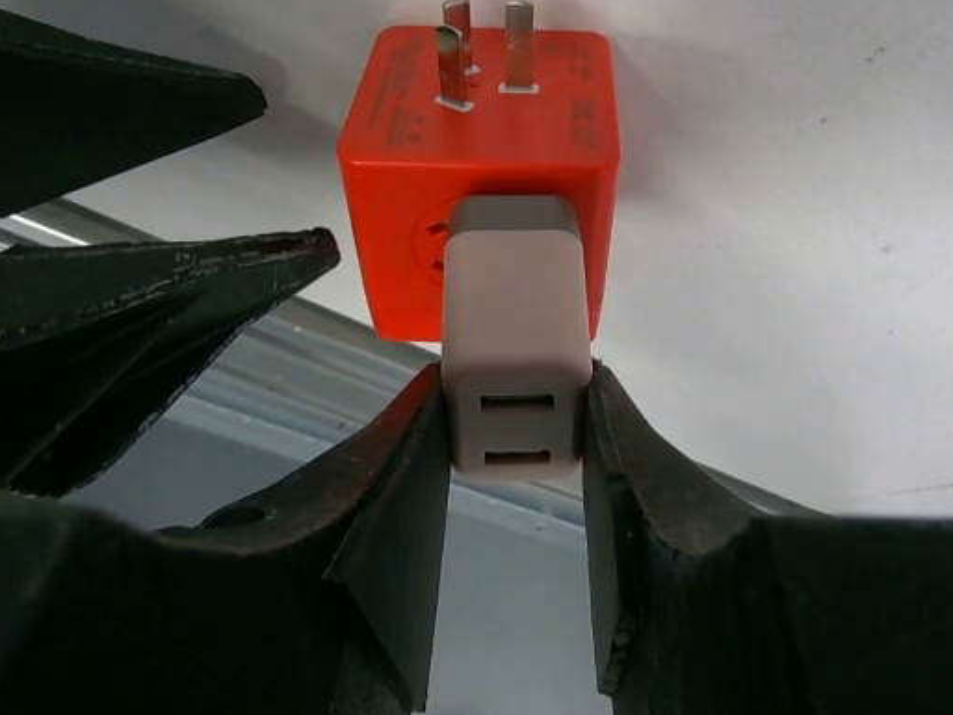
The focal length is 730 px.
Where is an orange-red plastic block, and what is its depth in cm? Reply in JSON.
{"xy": [415, 155], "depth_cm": 15.0}
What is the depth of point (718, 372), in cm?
29.3
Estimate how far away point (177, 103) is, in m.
0.17
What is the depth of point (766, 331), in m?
0.27
